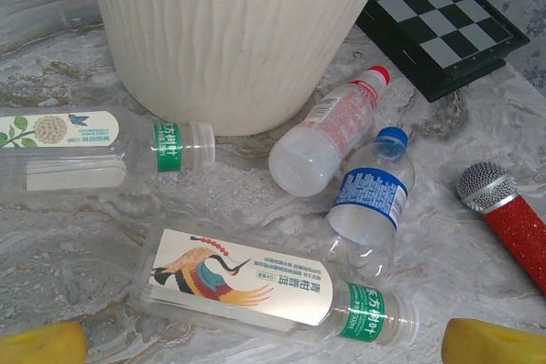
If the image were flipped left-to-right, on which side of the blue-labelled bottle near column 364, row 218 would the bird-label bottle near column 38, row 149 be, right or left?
right
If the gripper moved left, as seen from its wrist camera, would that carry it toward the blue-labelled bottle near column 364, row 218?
no
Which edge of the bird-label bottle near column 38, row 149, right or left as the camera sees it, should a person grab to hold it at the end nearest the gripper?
right
